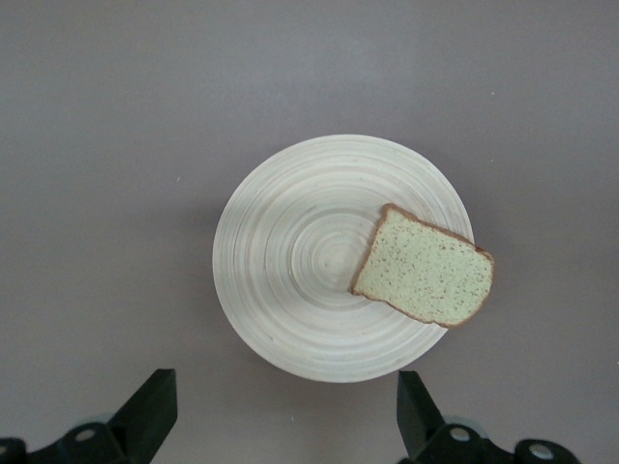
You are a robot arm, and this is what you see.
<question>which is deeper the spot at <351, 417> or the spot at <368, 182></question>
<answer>The spot at <351, 417>.</answer>
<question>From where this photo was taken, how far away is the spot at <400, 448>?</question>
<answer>About 0.539 metres.</answer>
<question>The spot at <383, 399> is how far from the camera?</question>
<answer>About 0.519 metres.</answer>
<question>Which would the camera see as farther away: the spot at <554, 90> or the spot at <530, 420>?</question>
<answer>The spot at <530, 420>.</answer>
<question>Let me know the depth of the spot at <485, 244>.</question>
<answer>About 0.467 metres.</answer>
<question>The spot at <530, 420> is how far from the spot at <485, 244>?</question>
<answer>About 0.280 metres.</answer>
